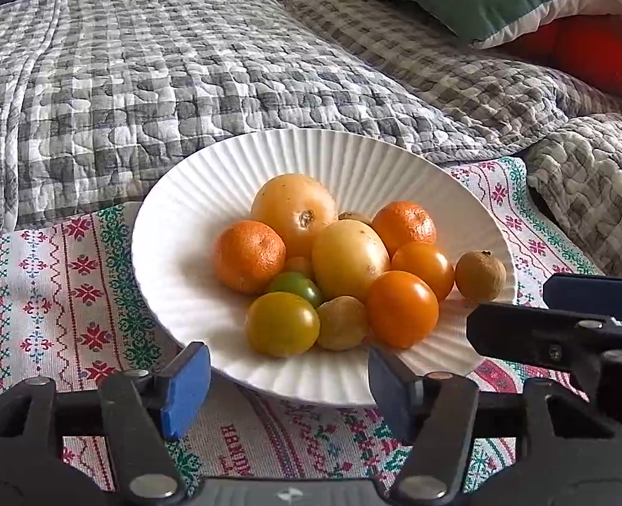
Query: Looking at this photo, is pixel column 456, row 333 or pixel column 264, row 35 farther from where the picture was taken?
Result: pixel column 264, row 35
Query: distance from camera to pixel column 619, row 143, in m? Roughly is fine. Number only.
Result: 0.34
Query: Along the viewing direction, how far away is pixel column 76, row 317, in m? Roughly is fine. Number only.
Result: 0.22
